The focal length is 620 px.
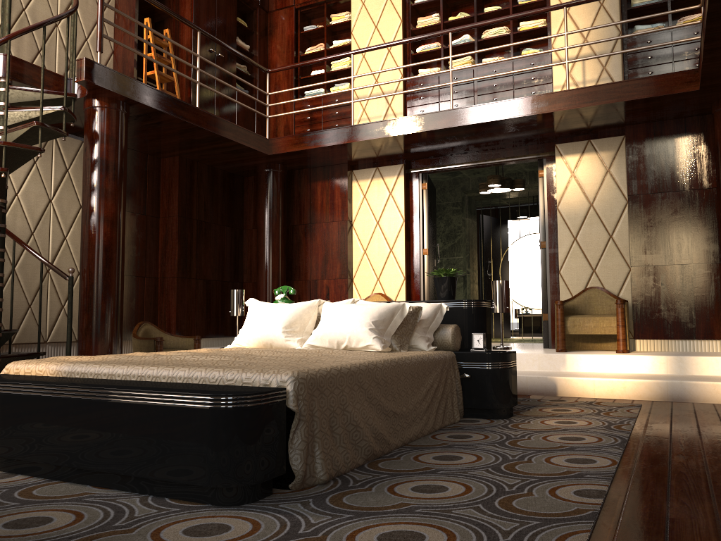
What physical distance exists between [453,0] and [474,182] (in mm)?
2142

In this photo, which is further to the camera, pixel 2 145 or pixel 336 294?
pixel 336 294

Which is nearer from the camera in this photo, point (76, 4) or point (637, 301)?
point (76, 4)

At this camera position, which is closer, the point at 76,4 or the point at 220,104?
the point at 76,4

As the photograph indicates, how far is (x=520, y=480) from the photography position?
81.3 inches

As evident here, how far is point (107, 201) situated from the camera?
4585 millimetres

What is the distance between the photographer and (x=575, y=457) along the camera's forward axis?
241cm

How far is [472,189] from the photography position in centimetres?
770

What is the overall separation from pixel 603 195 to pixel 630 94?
1.01 metres

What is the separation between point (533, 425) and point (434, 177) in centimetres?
490

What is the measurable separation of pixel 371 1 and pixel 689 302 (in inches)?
172

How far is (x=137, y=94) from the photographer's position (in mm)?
4730

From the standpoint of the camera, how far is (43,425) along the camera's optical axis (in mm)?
2116

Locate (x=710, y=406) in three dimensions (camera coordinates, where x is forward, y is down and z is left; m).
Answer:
(3.85, 0.84, -2.16)

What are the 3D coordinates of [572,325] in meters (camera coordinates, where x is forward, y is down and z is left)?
(5.10, 0.45, -1.73)

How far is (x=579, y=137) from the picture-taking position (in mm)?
5664

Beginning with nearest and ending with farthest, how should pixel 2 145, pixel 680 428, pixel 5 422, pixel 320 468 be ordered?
pixel 320 468
pixel 5 422
pixel 680 428
pixel 2 145

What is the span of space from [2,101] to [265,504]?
375 cm

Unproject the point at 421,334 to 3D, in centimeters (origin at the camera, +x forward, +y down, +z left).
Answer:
(342, 35, -33)

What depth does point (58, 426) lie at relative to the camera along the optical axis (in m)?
2.08

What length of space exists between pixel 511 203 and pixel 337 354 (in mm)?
5440

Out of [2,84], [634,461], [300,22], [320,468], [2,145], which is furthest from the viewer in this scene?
[300,22]

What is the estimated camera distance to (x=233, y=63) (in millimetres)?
6788
